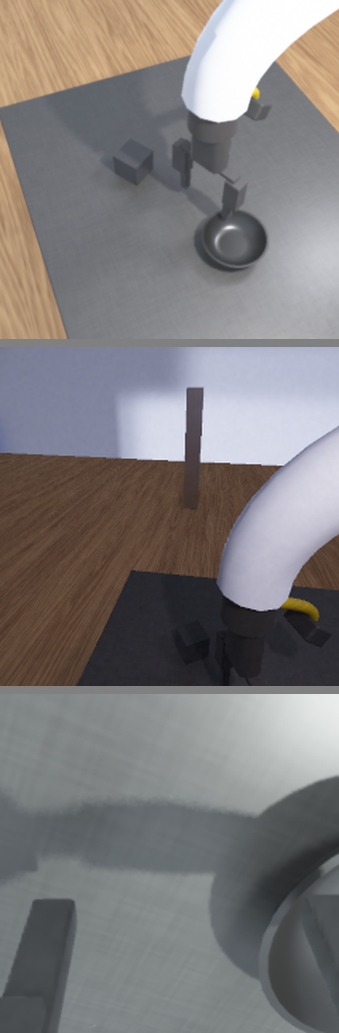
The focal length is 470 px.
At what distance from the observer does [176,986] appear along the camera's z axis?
0.603 feet

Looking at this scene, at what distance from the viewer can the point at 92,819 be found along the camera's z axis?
14.3cm

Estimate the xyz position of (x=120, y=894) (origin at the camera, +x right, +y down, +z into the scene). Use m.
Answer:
(-0.017, 0.011, 0.159)

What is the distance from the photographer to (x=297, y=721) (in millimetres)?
130

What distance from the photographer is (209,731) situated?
13.0cm

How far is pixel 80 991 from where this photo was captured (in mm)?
184

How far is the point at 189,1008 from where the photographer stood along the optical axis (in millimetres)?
191

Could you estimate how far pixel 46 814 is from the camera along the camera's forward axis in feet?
0.464

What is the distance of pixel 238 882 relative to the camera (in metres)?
0.158

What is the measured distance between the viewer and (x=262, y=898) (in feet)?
0.532
